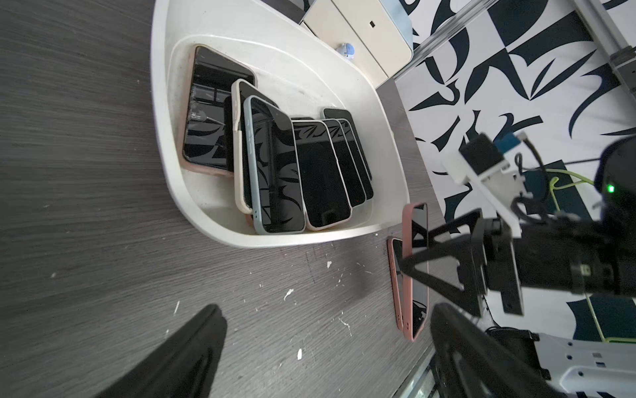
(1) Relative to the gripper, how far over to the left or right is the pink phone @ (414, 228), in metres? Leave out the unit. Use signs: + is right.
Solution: 0.103
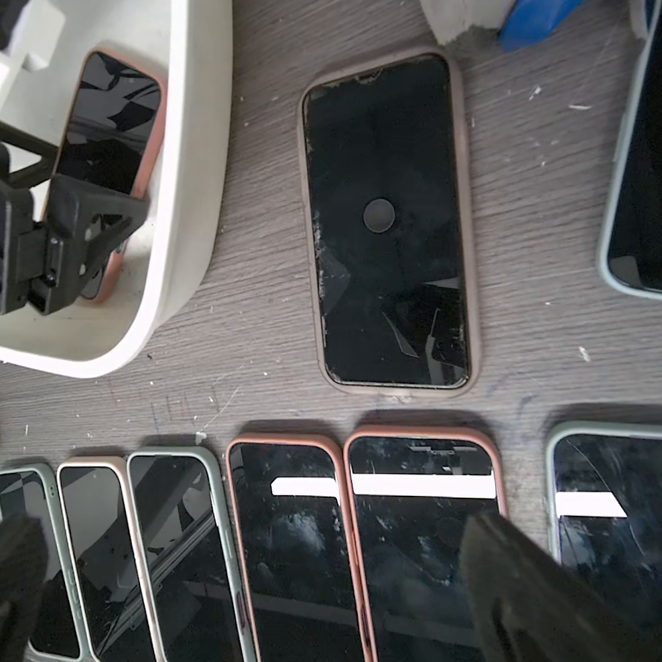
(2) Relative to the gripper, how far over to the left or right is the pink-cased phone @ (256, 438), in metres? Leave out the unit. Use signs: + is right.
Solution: -0.012
